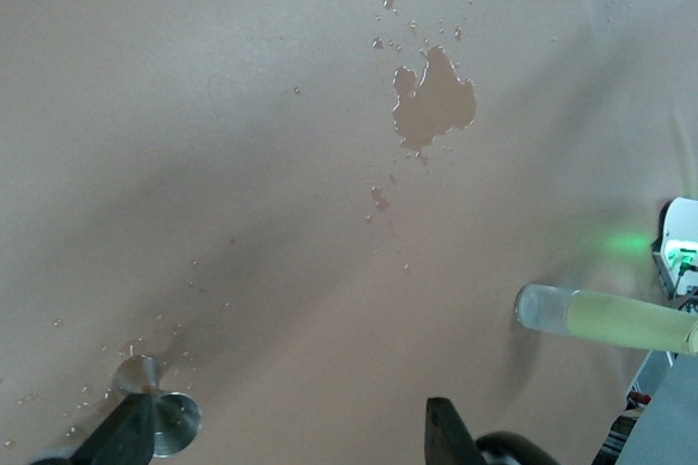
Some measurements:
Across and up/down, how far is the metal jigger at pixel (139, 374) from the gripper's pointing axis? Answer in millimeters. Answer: 158 millimeters to the left, 82 millimeters down
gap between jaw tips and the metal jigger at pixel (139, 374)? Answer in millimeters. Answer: 316 millimeters
